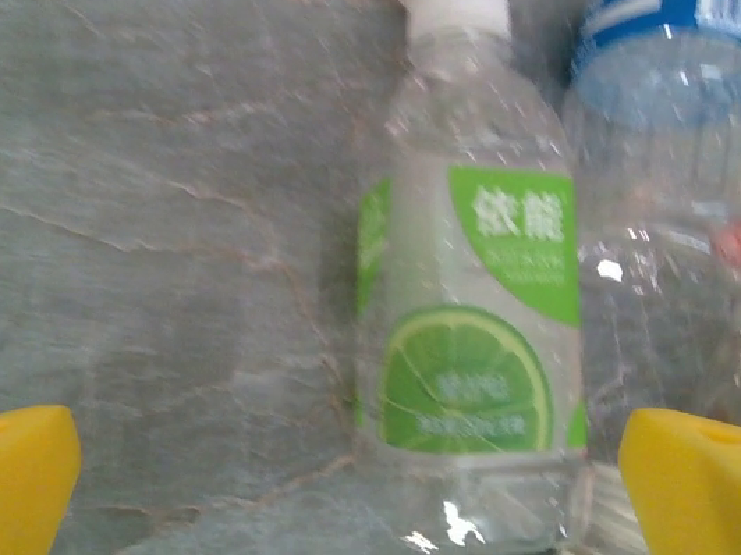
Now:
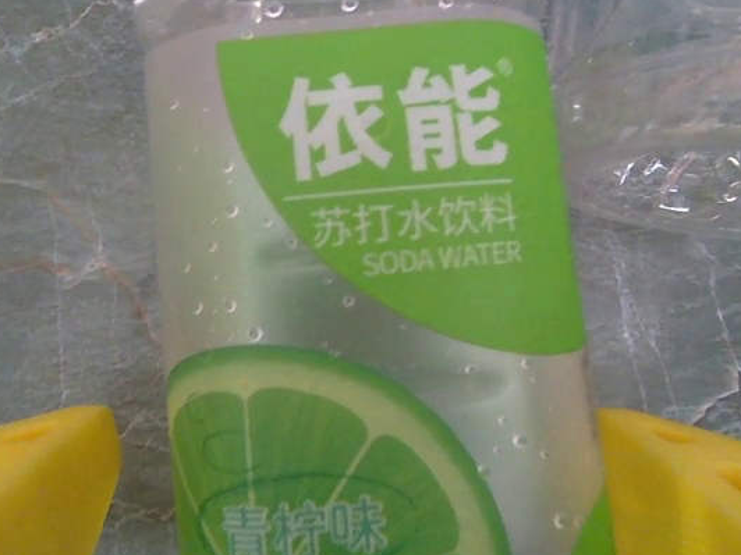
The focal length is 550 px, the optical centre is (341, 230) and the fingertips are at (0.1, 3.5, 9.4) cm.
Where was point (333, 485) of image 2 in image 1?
[487, 369]
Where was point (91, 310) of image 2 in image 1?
[265, 288]
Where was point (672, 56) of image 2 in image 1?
[624, 205]
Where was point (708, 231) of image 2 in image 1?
[616, 290]
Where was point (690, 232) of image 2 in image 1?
[607, 290]
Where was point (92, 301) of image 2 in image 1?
[266, 282]
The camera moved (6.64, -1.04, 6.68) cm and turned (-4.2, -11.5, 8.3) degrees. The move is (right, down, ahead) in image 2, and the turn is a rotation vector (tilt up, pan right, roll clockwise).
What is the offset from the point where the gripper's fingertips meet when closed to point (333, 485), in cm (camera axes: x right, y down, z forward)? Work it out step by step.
Same point in image 1: (487, 369)
Lens distortion: small
Without the rotation = (487, 369) rotated by (4.2, 11.5, -8.3) degrees = (628, 304)
Parallax in x = 628 - 333 = 295 px
Pixels from centre = 628 - 341 = 287 px
Depth = (focal length · move right - pixels from centre · move ahead) / parallax = (550 · 6.64 - 287 · 6.68) / 295 = (3652 - 1917.16) / 295 = 1734.84 / 295 = 5.9 cm
Right of the camera = (x - centre x) · depth / focal length = (333 - 341) · 5.9 / 550 = -0.1 cm
Down from the camera = (y - centre y) · depth / focal length = (485 - 230) · 5.9 / 550 = 2.7 cm
From the fingertips = (right, down, depth) - fingertips = (-0.1, 2.7, 5.9) - (0.1, 3.5, 9.4) = (-0.2, -0.8, -3.5) cm
Is that point where the fingertips would close? no
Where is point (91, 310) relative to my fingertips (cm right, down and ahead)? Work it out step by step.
Same point in image 1: (265, 288)
Lens distortion: small
Without the rotation = (265, 288) rotated by (4.2, 11.5, -8.3) degrees = (382, 250)
Parallax in x = 382 - 91 = 291 px
Pixels from centre = 382 - 341 = 41 px
Depth = (focal length · move right - pixels from centre · move ahead) / parallax = (550 · 6.64 - 41 · 6.68) / 291 = (3652 - 273.88) / 291 = 3378.12 / 291 = 11.6 cm
Right of the camera = (x - centre x) · depth / focal length = (91 - 341) · 11.6 / 550 = -5.3 cm
Down from the camera = (y - centre y) · depth / focal length = (310 - 230) · 11.6 / 550 = 1.7 cm
From the fingertips = (right, down, depth) - fingertips = (-5.3, 1.7, 11.6) - (0.1, 3.5, 9.4) = (-5.4, -1.8, 2.2) cm
Is that point where the fingertips would close? no
